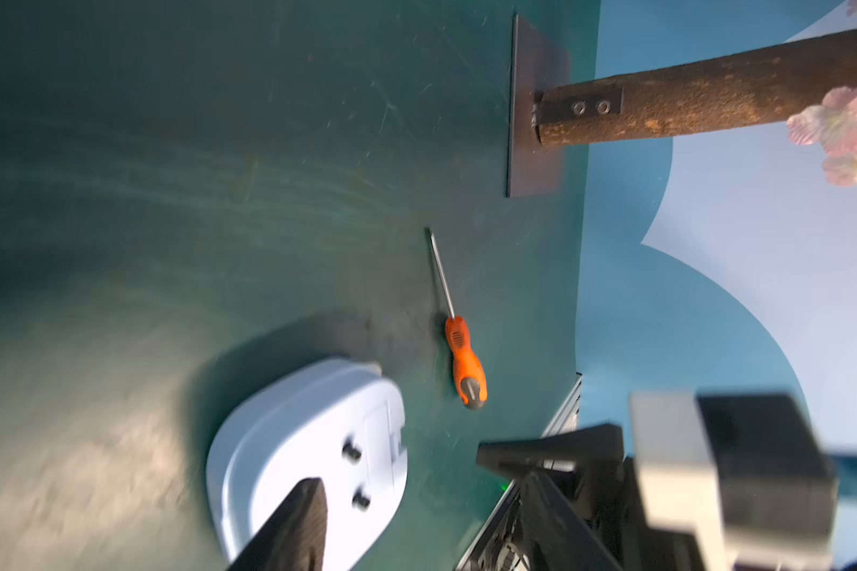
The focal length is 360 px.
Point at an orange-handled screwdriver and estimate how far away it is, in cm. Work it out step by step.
Position in the image: (468, 373)
Endpoints: (434, 236), (477, 408)
Apparent size = sqrt((477 - 434)**2 + (408 - 236)**2) = 177 px
True size ~ 14.2 cm
Depth = focal length * true size / apparent size = 360 * 14.2 / 177 = 28.9 cm
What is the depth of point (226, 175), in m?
0.14
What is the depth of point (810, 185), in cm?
43.3
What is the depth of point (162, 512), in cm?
14.3
